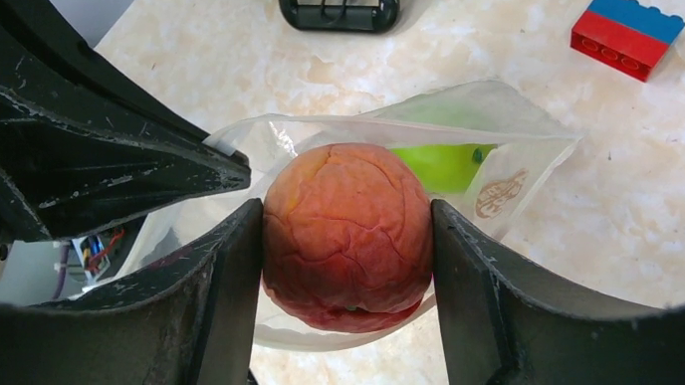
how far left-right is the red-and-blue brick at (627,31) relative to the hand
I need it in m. 0.200 meters to the right or so.
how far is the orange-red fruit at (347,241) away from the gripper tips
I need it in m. About 0.027 meters straight-line.
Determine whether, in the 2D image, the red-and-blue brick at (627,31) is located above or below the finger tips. The red-and-blue brick at (627,31) appears above the finger tips in the 2D image.
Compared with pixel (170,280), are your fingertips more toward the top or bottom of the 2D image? The fingertips are nearer the top of the 2D image than pixel (170,280).
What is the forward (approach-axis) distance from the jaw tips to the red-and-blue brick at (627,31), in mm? Roughly 188 millimeters ahead of the tips.
